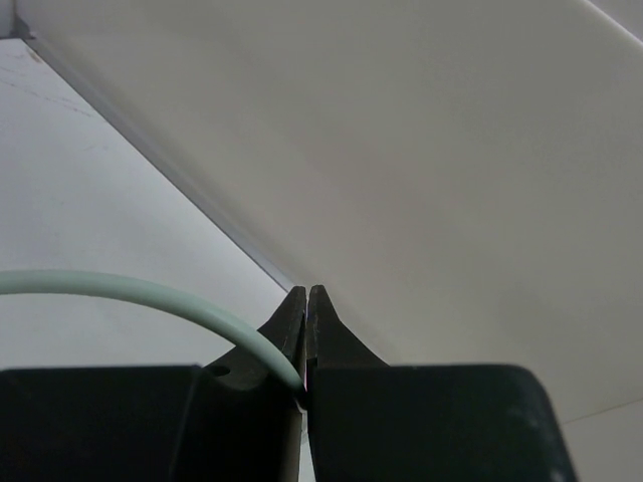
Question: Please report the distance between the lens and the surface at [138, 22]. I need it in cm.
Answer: 64.1 cm.

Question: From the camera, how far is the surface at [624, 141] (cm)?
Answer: 38.4 cm.

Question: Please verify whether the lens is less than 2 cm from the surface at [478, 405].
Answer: No.

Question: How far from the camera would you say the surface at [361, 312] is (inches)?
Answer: 26.7 in.

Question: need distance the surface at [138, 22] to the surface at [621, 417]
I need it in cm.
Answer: 91.9 cm.

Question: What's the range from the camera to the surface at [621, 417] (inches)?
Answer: 20.3 in.

